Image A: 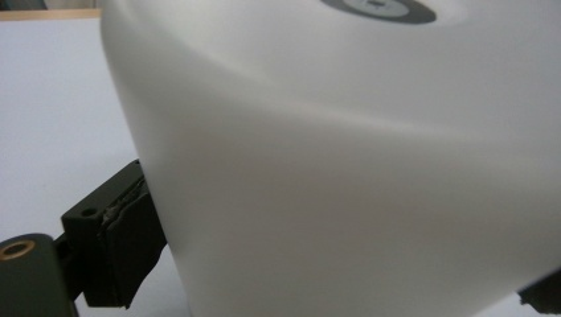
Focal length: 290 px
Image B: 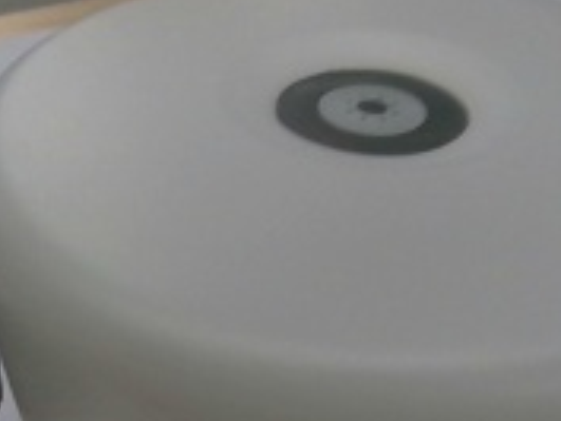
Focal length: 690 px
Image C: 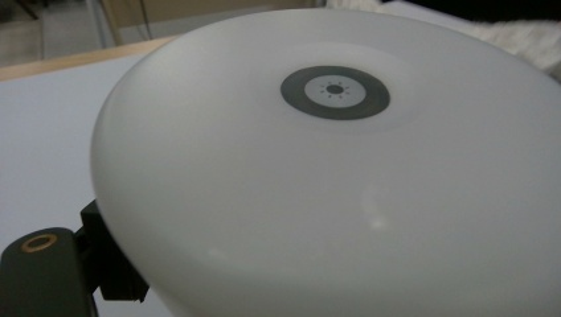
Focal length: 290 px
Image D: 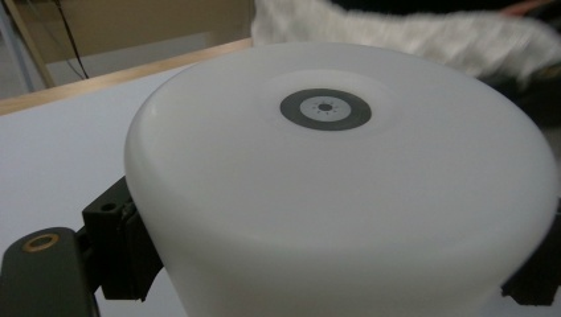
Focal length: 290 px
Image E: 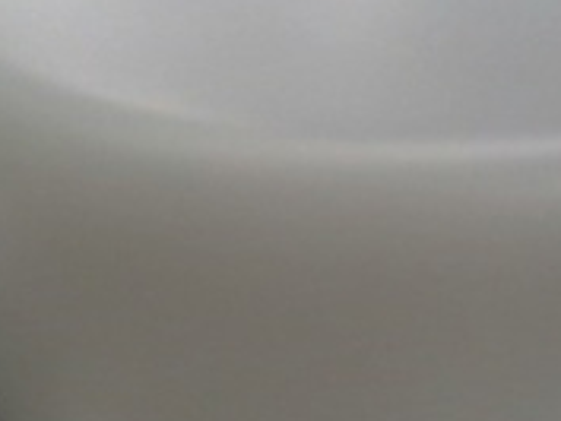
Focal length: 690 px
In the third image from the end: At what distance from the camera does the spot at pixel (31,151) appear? Roughly 22.5 cm.
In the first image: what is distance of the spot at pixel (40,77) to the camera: Roughly 22.9 cm.
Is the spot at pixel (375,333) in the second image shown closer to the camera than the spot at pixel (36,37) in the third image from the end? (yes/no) Yes.
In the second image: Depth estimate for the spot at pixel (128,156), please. Roughly 5.8 cm.
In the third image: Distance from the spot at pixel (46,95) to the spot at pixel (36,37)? Roughly 256.7 cm.
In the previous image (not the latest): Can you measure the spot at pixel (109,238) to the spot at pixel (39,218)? Roughly 18.3 cm.
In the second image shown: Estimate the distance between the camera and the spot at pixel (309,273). Roughly 4.9 cm.
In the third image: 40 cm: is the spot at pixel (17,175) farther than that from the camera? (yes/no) No.
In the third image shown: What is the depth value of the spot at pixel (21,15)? Roughly 245.5 cm.
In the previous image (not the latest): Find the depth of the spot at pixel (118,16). Roughly 136.0 cm.
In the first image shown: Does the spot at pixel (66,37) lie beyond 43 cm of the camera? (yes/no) No.
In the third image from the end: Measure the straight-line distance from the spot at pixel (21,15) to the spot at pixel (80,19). Roughly 51.6 cm.
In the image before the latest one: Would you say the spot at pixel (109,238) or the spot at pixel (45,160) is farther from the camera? The spot at pixel (45,160).
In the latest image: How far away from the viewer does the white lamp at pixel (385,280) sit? Roughly 4.2 cm.
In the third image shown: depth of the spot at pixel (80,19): Roughly 242.3 cm.
